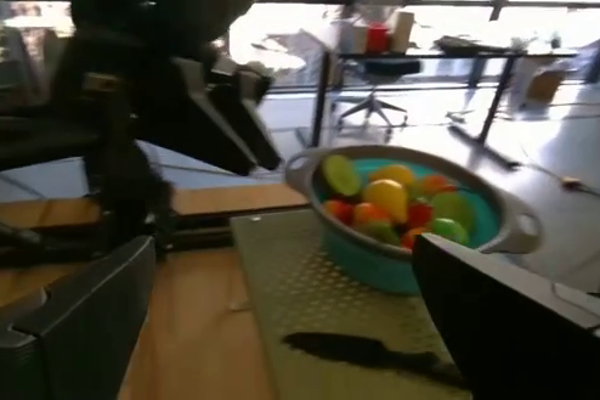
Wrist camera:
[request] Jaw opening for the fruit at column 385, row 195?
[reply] 43 mm wide.
